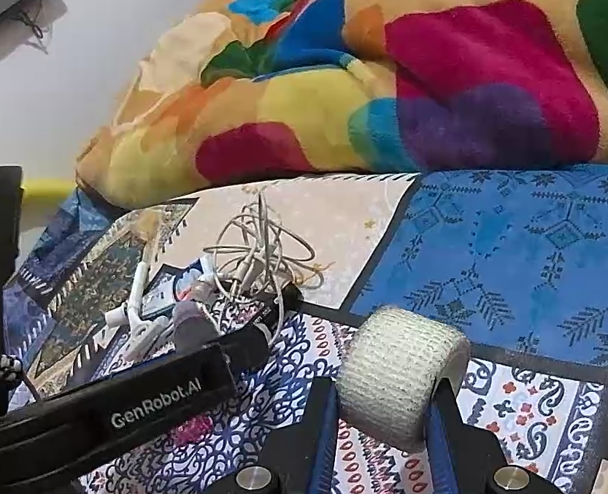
Question: how far away is the point at (586,206) from the camera in this shot
(Unit: centimetres)
Answer: ~18.9cm

Question: Quick check: how far is the point at (301,190) from the point at (550,452)? (Unit: centimetres)
Answer: ~24.5cm

Question: The point at (586,206) from the point at (94,93), distance? (Unit: centimetres)
Answer: ~151.4cm

Question: More than 41cm between the camera and the point at (590,58)?
Answer: nope

Question: Is the gap between the camera and the point at (301,190) smaller than 20cm?
Answer: nope

Question: What is the depth value of the point at (446,25)? (Unit: centimetres)
Answer: ~30.2cm

